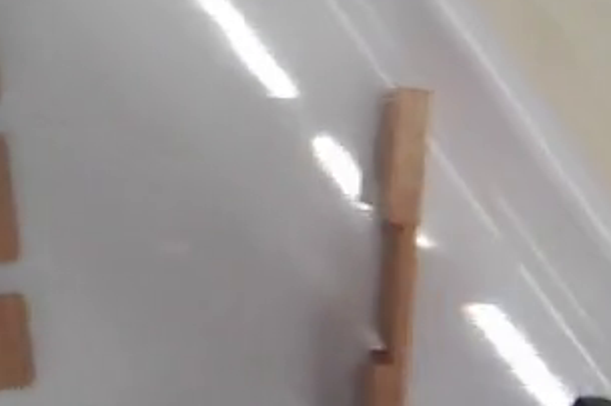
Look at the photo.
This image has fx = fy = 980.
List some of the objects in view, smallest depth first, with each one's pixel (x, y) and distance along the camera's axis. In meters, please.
1. brown wooden block: [405, 115], 0.181 m
2. brown wooden block: [399, 261], 0.193 m

